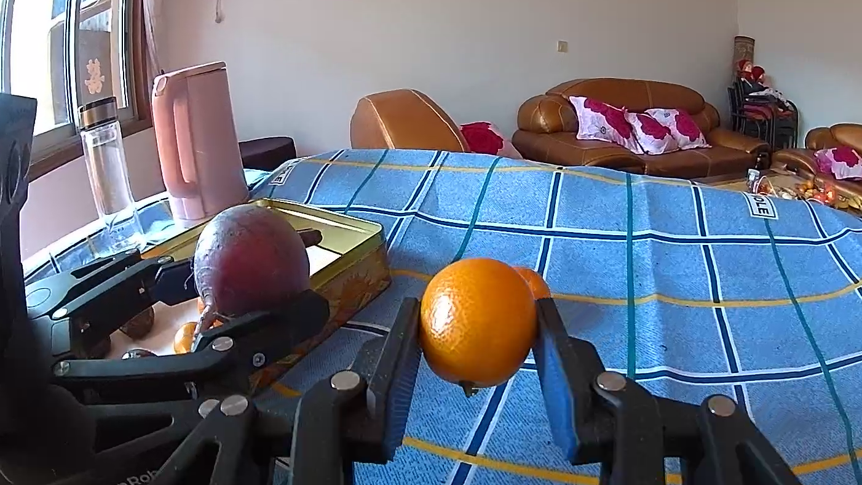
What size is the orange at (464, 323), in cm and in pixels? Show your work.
Real size ≈ 3.2 cm
Edges: (420, 323), (536, 323)
Apparent size = 536 − 420 = 116 px
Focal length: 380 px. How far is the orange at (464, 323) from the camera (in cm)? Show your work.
Depth = focal length × real size ÷ apparent size = 380 × 3.2 ÷ 116 = 10.5 cm
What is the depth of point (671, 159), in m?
2.241
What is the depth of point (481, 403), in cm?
19.7
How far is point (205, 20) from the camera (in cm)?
180.5
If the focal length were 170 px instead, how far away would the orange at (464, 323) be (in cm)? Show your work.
Depth = focal length × real size ÷ apparent size = 170 × 3.2 ÷ 116 = 4.7 cm
